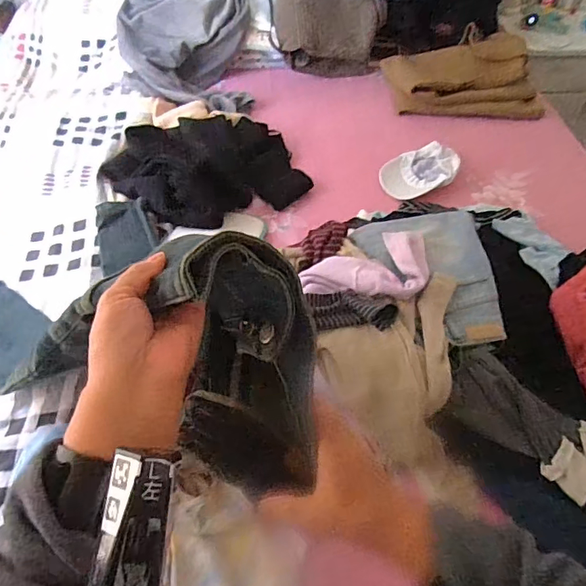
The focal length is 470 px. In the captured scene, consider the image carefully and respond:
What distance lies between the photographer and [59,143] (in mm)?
1244

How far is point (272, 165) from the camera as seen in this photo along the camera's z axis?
124.3cm

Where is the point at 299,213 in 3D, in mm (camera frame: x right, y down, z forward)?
(16, -209, 1237)

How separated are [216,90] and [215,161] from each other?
1.612 feet

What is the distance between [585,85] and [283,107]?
3.713 feet

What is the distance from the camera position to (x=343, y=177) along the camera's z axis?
1.331 m

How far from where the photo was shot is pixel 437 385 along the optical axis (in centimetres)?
78.5

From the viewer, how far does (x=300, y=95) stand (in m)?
1.534

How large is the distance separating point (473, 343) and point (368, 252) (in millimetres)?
261

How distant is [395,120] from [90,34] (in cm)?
104.7

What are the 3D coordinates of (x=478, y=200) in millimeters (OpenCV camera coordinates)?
(496, -249, 1284)

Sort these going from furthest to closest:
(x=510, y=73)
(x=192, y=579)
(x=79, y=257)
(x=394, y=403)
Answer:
1. (x=510, y=73)
2. (x=79, y=257)
3. (x=394, y=403)
4. (x=192, y=579)

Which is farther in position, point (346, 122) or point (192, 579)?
point (346, 122)

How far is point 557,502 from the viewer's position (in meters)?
0.780

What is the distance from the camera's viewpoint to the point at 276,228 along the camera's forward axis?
1.179m

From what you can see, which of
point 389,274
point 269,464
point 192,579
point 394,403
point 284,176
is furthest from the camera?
point 284,176

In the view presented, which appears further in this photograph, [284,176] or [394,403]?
[284,176]

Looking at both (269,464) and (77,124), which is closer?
(269,464)

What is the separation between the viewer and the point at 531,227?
118.3 cm

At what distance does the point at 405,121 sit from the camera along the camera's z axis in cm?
150.9

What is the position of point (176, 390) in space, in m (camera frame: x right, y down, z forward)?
(-0.072, 0.060, 0.288)

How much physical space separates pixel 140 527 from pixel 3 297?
0.871 meters

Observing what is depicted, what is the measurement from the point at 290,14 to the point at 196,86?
38.0 cm
